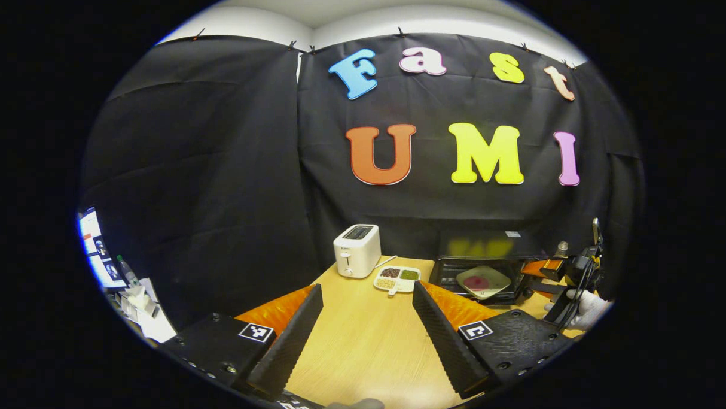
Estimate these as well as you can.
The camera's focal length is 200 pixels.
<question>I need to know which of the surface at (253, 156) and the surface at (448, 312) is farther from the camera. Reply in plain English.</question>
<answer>Comparing how far the surface at (253, 156) and the surface at (448, 312) are from the camera, the farther is the surface at (253, 156).</answer>
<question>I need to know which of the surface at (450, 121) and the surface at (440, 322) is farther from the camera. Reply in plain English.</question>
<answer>Comparing how far the surface at (450, 121) and the surface at (440, 322) are from the camera, the farther is the surface at (450, 121).</answer>
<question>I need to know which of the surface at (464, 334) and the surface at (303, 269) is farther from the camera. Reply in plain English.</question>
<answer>Comparing how far the surface at (464, 334) and the surface at (303, 269) are from the camera, the farther is the surface at (303, 269).</answer>
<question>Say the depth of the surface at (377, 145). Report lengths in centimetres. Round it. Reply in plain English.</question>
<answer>The range from the camera to the surface at (377, 145) is 78 centimeters.</answer>
